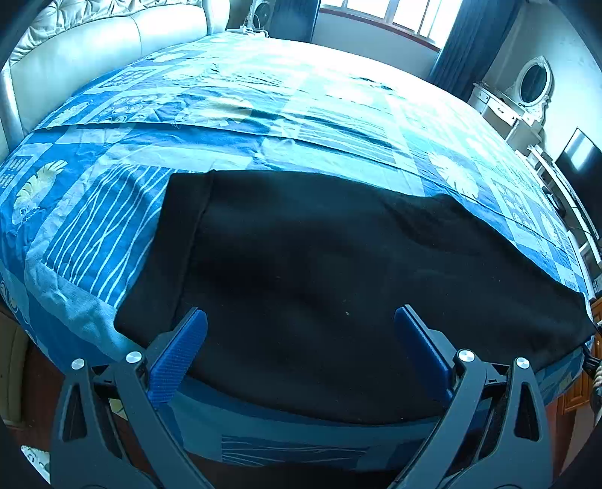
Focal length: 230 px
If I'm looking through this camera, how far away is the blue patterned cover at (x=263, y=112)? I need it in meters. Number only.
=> 0.321
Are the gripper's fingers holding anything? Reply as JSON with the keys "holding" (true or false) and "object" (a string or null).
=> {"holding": false, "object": null}
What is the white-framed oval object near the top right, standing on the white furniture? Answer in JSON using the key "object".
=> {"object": "mirror"}
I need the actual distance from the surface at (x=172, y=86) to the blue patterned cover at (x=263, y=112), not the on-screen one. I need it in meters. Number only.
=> 0.271
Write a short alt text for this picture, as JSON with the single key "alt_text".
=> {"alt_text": "A robot gripper with open jaws in front of a bed in a bedroom, with a dark piece of fabric laid out on the bedding"}
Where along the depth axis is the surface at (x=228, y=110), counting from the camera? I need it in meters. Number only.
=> 0.311
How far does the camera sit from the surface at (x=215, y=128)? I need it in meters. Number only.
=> 0.276
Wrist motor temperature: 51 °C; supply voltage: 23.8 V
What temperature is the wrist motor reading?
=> 51 °C
